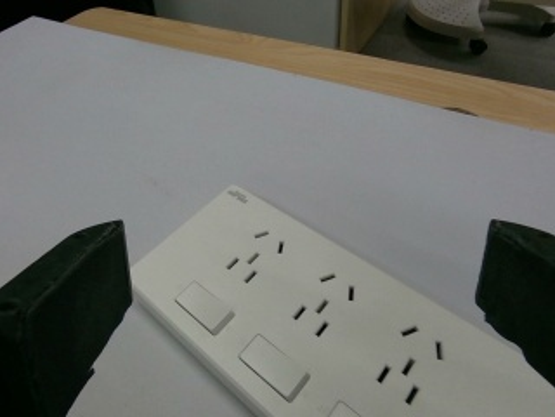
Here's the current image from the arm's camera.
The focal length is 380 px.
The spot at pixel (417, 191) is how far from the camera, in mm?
roughly 253 millimetres
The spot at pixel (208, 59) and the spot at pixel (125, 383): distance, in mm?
roughly 316 millimetres
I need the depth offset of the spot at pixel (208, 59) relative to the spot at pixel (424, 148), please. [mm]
roughly 109 millimetres
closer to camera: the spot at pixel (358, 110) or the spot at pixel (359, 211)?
the spot at pixel (359, 211)
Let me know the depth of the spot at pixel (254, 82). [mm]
roughly 354 millimetres
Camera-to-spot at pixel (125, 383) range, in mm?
roughly 182 millimetres
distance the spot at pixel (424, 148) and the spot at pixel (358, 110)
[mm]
roughly 66 millimetres
